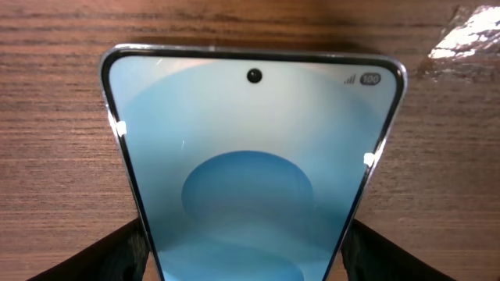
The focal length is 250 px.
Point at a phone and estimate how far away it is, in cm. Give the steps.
Position in the image: (251, 128)
Edges: (124, 161), (372, 172)
Size in pixels = √((372 − 124)² + (172 − 161)²) = 248 px
Actual size ≈ 7.0 cm
Distance from the camera = focal length × actual size / size in pixels = 250 × 7.0 / 248 = 7.1 cm
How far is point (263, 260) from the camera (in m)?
0.091
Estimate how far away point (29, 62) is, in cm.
6.2
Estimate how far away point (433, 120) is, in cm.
7.3
